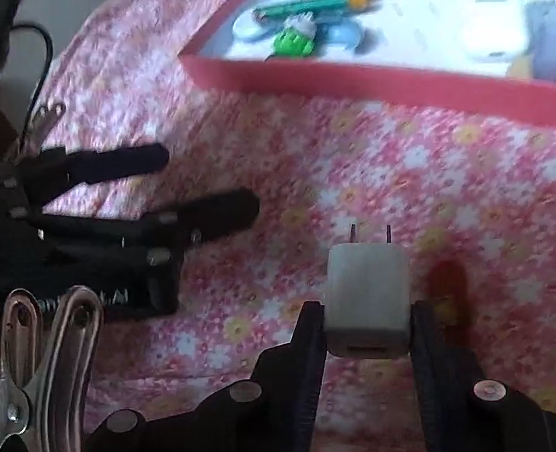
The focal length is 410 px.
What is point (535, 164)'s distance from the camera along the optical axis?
0.533 feet

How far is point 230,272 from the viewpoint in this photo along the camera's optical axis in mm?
207

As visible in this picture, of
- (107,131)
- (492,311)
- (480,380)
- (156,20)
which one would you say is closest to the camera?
(480,380)

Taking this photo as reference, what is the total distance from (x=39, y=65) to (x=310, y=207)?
151.9cm

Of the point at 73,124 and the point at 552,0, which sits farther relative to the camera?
the point at 73,124

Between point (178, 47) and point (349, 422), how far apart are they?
0.341 m

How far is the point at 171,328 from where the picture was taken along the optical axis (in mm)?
205

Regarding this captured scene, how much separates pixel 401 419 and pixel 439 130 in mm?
140

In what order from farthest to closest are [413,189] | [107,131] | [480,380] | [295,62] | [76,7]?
[76,7]
[107,131]
[295,62]
[413,189]
[480,380]

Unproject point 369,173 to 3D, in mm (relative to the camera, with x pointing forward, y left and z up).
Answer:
(201, -45, 26)

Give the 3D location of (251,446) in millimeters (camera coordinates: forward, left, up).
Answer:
(72, 7, -43)

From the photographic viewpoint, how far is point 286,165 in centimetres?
22.7

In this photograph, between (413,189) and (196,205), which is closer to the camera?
(196,205)

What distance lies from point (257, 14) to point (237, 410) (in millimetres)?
263

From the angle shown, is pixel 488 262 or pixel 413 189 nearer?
pixel 488 262

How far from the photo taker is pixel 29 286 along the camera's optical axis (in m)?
0.106

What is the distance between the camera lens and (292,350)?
0.098m

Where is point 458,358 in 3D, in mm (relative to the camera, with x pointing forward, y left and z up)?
(86, -41, -32)

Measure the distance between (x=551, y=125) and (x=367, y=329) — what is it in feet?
0.483

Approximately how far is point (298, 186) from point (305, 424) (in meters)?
0.150

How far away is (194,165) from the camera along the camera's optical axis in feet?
0.847

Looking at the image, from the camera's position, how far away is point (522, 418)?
61 mm

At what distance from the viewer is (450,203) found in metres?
0.173
